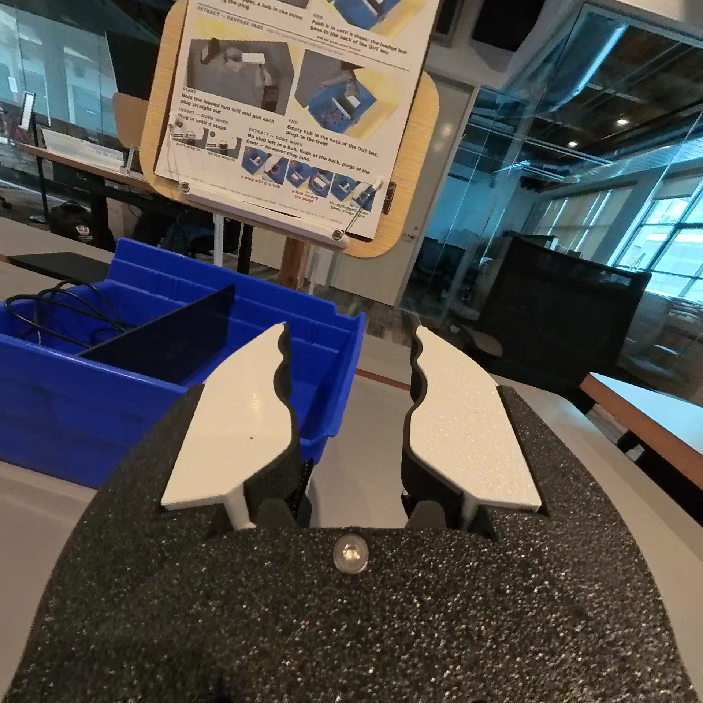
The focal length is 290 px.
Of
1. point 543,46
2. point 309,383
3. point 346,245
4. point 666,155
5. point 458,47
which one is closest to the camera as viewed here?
point 309,383

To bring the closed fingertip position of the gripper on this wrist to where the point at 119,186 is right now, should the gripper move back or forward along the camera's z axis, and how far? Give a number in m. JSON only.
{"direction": "forward", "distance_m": 1.583}

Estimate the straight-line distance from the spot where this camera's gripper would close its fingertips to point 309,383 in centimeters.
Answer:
21.7

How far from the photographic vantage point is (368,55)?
0.35 meters

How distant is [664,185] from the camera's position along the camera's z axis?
12.532 feet

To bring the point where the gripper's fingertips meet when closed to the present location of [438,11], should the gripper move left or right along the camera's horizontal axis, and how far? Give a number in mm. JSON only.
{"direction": "right", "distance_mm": 103}

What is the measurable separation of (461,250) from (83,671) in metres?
4.05

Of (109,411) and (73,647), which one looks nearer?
(73,647)

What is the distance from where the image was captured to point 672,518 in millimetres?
320

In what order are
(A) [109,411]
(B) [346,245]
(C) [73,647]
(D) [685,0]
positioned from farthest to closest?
(D) [685,0]
(B) [346,245]
(A) [109,411]
(C) [73,647]

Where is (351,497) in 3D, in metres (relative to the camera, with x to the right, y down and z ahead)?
(0.000, 0.113, 0.229)

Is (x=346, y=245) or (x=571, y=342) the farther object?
(x=571, y=342)

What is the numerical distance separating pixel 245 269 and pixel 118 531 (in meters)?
2.16

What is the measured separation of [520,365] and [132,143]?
2.18m

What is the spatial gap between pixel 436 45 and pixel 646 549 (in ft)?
13.42

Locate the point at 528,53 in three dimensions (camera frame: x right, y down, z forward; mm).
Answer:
(1475, -2487, 2463)

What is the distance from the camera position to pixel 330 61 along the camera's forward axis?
352 mm

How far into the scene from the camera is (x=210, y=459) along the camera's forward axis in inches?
2.67

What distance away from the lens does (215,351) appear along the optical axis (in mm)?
325

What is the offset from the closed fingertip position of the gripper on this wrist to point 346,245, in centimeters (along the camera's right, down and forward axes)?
(-0.6, -12.4, 23.3)

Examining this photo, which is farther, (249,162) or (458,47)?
(458,47)

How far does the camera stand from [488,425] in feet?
0.25

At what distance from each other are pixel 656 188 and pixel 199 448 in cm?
560.5

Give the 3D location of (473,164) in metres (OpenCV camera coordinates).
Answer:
(1.354, -2.077, 3.271)

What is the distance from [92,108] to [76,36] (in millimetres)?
638

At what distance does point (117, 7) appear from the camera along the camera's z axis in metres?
3.14

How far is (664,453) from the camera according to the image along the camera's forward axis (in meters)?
0.38
